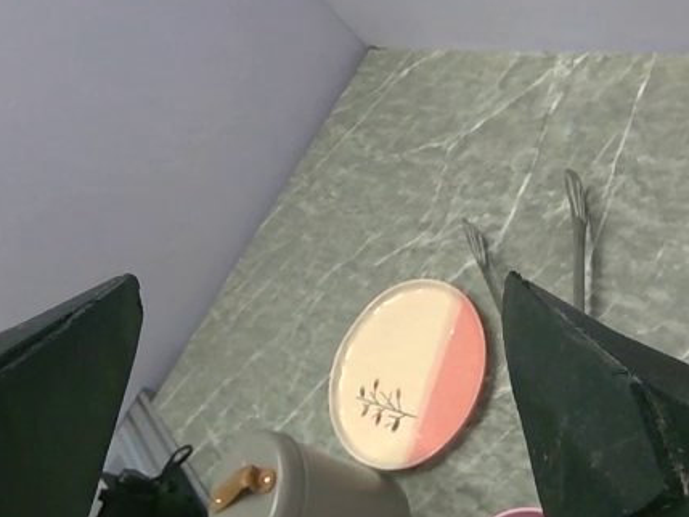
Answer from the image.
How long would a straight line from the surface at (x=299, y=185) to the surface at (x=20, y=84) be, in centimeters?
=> 43.5 cm
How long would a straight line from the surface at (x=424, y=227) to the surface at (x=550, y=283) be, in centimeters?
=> 20.1 cm
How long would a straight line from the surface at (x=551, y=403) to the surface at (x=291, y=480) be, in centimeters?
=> 44.9 cm
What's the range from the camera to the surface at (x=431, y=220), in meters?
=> 0.784 m
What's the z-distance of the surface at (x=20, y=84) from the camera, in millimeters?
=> 846 mm
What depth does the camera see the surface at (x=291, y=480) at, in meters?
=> 0.528 m
